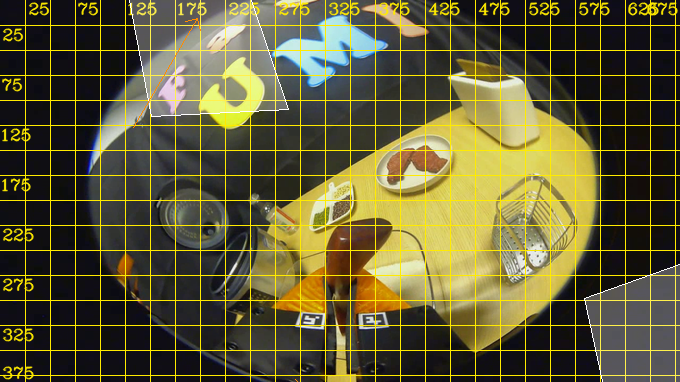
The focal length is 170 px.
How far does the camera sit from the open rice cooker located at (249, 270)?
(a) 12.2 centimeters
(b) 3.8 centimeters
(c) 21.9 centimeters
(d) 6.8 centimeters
(c) 21.9 centimeters
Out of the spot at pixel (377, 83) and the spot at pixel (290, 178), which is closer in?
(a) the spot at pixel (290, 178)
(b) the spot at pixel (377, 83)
(b) the spot at pixel (377, 83)
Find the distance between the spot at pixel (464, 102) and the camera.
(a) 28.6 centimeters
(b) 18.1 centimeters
(a) 28.6 centimeters
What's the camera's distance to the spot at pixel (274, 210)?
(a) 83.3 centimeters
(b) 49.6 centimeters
(b) 49.6 centimeters
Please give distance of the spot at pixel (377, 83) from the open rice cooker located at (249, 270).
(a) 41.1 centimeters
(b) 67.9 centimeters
(b) 67.9 centimeters
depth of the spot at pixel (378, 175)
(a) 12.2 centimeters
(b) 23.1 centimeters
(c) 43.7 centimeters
(c) 43.7 centimeters
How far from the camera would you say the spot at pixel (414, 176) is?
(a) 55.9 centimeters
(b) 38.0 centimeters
(b) 38.0 centimeters
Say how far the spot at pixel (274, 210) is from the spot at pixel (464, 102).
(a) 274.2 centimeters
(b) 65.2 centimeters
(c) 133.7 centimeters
(b) 65.2 centimeters
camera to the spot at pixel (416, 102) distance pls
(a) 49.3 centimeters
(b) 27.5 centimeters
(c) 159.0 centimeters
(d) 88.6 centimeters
(a) 49.3 centimeters
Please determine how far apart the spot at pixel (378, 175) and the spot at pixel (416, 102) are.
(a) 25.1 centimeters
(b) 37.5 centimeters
(b) 37.5 centimeters
